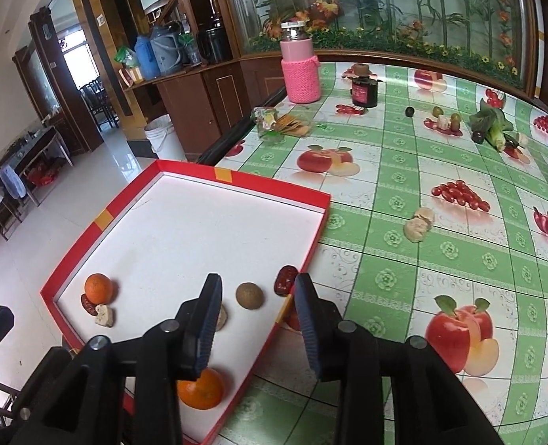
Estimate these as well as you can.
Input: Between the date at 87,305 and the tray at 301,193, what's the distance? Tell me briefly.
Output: Best guess: 0.261 meters.
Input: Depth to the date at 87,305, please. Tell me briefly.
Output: Maybe 0.189 meters.
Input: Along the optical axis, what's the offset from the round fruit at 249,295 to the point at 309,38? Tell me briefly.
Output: The point at 309,38 is farther by 0.199 meters.
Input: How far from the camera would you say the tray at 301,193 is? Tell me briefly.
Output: About 0.255 meters from the camera.
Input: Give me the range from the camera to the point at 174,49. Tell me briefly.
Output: 1.143 meters.
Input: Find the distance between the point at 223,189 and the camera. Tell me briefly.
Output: Estimated at 0.304 meters.
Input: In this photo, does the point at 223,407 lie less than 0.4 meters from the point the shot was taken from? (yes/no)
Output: yes
